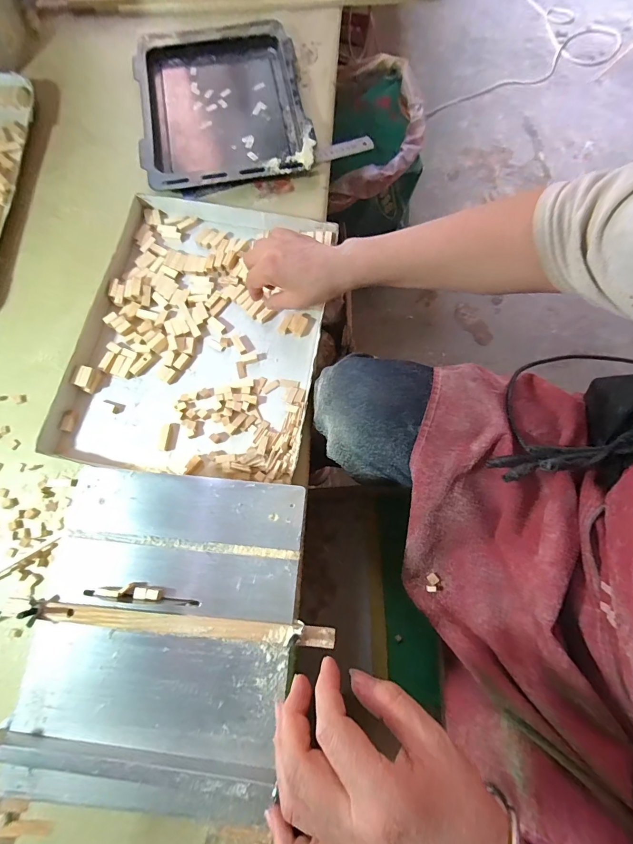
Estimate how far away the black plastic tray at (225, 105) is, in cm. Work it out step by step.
Edge pixels: (139, 142), (316, 141)
True size ≈ 30.5 cm
Size in the image = √((316 - 139)² + (142 - 141)²) = 177 px
Focal length ≈ 360 px
Distance from the camera = focal length × true size / size in the image = 360 × 30.5 / 177 = 62.0 cm
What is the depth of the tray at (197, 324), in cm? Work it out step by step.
Edge pixels: (203, 202), (168, 474)
True size ≈ 37.4 cm
Size in the image = √((203 - 168)² + (474 - 202)²) = 274 px
Distance from the camera = focal length × true size / size in the image = 360 × 37.4 / 274 = 49.1 cm
